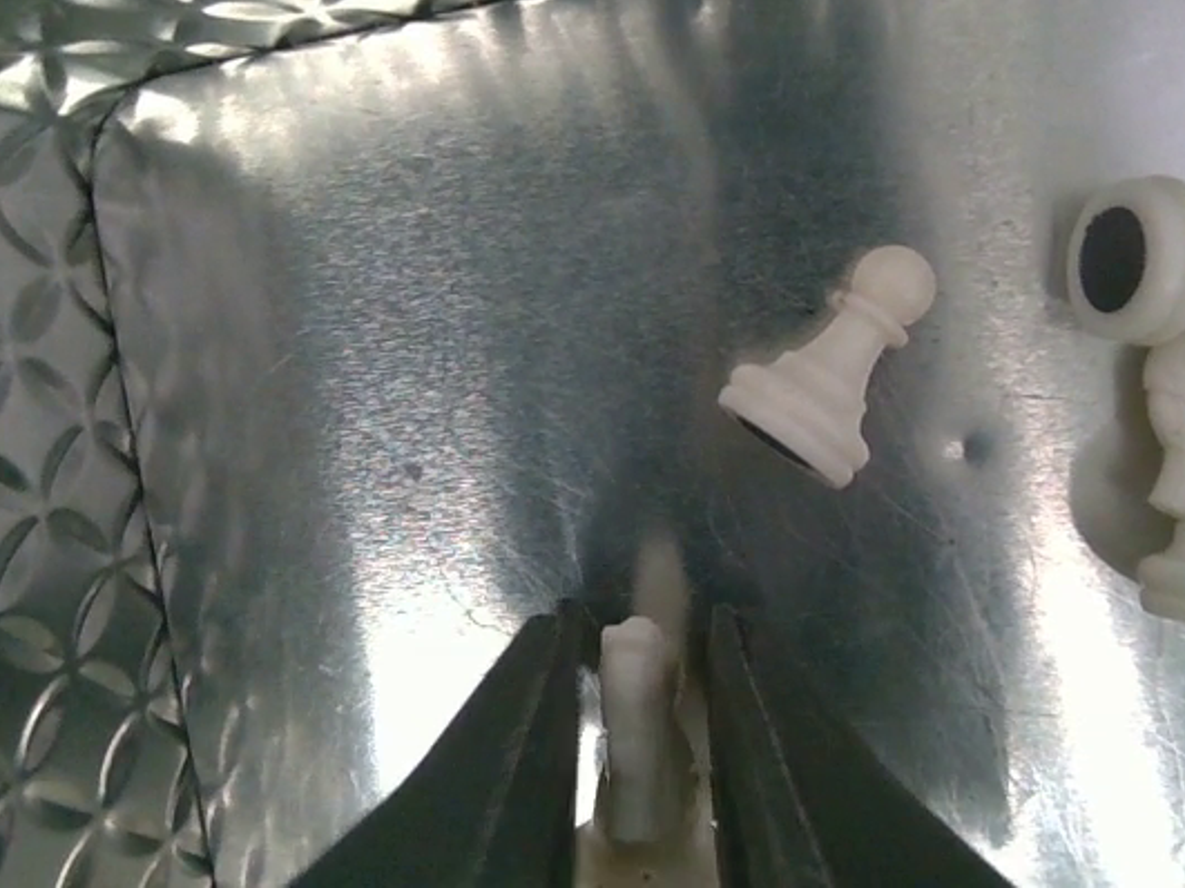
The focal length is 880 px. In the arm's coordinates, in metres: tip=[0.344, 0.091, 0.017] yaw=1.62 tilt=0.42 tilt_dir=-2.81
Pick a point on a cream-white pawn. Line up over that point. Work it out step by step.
Cream-white pawn: pixel (804, 398)
Where the gripper would land: (645, 659)
Gap right in the image: about 0.016 m
Gap up in the image: about 0.029 m
Image right, in the arm's axes = (cos(yaw), sin(yaw)) = (cos(1.62), sin(1.62)) = (-0.049, 0.999)
Image up, in the arm's axes = (-sin(yaw), cos(yaw)) = (-0.999, -0.049)
Move = gap right * image right + gap up * image up = 0.016 * (-0.049, 0.999) + 0.029 * (-0.999, -0.049) = (-0.030, 0.015) m
Goal = tip + move = (0.344, 0.091) + (-0.030, 0.015) = (0.314, 0.106) m
Distance to move = sqrt((-0.030)^2 + 0.015^2) = 0.034 m
Lined up before the move (within 0.02 m)? 0.034 >= 0.02, so no
